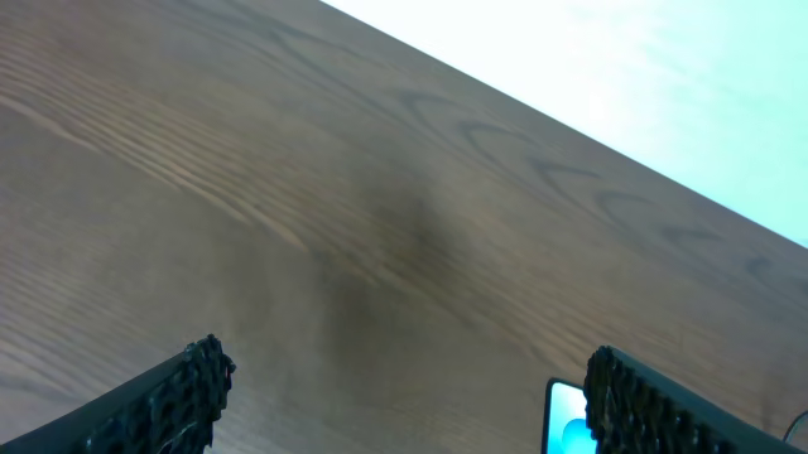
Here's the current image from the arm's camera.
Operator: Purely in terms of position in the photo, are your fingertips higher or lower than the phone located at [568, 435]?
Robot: In the photo, the fingertips appear higher than the phone located at [568, 435].
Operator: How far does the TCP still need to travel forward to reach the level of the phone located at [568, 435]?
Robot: Close to 186 millimetres.
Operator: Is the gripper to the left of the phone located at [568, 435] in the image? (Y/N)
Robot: Y
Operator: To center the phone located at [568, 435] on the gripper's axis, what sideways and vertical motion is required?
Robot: It's 152 millimetres to the right and 270 millimetres down.
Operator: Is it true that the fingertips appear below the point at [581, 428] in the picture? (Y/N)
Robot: N.
